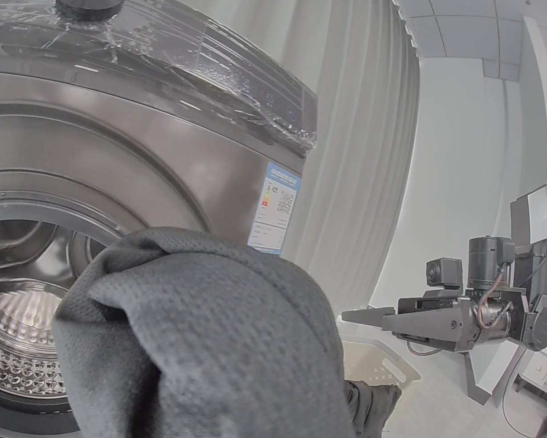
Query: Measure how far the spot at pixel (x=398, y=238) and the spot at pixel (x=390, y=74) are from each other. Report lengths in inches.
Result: 58.3 inches.
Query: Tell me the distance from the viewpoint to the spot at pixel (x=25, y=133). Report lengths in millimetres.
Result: 109 millimetres.
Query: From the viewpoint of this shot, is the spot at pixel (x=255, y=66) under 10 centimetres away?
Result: No.
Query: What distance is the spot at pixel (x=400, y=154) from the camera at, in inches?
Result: 77.1 inches.
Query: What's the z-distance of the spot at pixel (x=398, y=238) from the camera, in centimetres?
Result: 228.5 centimetres.
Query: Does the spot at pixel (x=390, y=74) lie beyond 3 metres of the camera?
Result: No.
